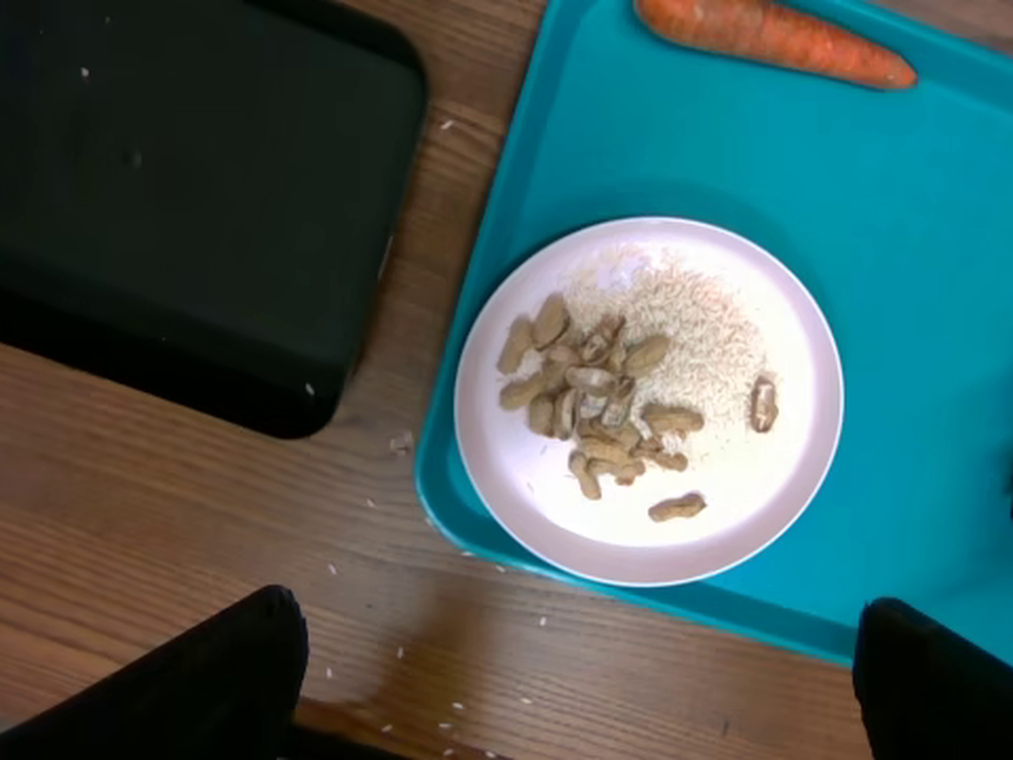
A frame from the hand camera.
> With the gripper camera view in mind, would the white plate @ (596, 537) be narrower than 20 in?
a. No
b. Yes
b
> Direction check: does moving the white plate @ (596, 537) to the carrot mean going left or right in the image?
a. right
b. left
a
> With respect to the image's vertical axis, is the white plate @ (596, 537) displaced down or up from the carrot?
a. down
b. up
a
